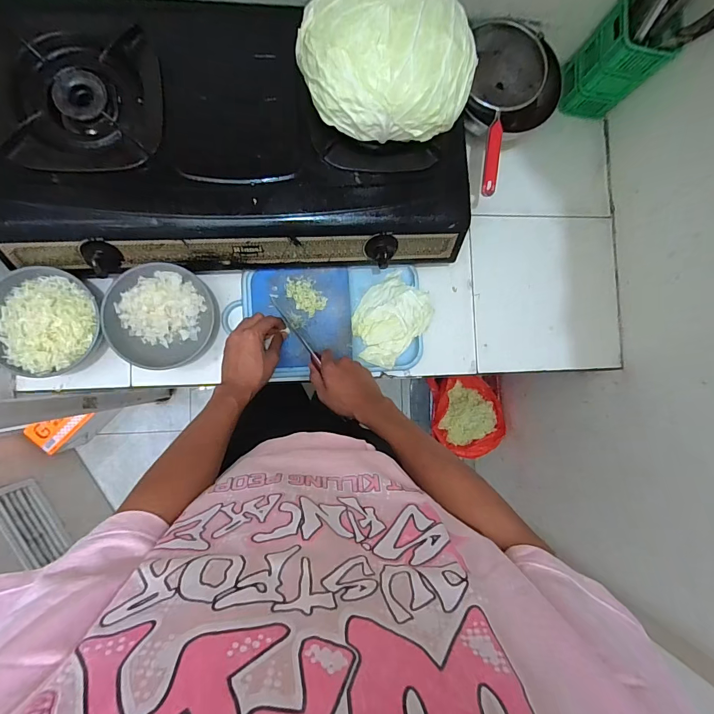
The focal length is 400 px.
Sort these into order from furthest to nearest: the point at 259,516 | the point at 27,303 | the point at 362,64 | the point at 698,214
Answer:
the point at 698,214 > the point at 27,303 > the point at 362,64 > the point at 259,516

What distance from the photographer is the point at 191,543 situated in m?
0.316

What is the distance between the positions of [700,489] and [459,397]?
63.5 centimetres

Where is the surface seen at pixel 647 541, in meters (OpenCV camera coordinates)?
(0.558, 0.354, 0.762)

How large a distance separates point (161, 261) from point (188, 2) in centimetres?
40.7

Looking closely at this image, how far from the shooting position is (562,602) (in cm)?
30.0

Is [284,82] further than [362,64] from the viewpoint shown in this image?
Yes

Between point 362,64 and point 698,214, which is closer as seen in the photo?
point 362,64

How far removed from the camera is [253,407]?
95.2 centimetres

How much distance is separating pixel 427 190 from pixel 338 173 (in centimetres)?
14.2

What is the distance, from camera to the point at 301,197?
0.596 meters

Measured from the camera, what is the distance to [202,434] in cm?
46.5

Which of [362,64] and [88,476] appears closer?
[362,64]

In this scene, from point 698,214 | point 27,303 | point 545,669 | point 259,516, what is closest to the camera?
point 545,669

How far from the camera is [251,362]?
57.7 centimetres

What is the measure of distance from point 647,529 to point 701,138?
699 mm

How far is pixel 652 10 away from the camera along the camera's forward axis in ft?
1.974

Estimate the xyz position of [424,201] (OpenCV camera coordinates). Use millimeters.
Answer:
(107, -244, 625)

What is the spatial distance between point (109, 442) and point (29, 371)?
3.179 ft

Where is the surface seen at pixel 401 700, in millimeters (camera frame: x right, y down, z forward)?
(23, 176, 203)

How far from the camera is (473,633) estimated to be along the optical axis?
25.5 cm

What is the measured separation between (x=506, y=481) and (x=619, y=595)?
0.404 m

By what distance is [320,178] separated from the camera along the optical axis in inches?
23.52
